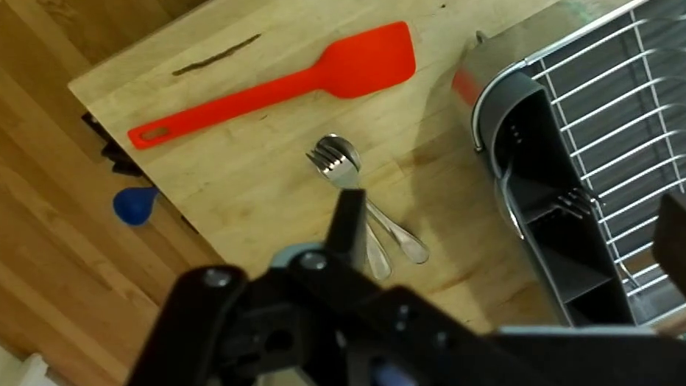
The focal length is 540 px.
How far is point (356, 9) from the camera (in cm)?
46.4
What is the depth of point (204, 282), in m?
0.105
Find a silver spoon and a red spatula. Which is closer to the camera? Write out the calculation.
Silver spoon: pixel (414, 249), depth ≈ 58.3 cm
Red spatula: pixel (364, 65), depth ≈ 48.0 cm
Compare the depths: 48.0 < 58.3
Answer: red spatula
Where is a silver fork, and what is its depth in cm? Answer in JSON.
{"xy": [332, 169], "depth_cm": 51.8}
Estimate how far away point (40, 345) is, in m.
1.640
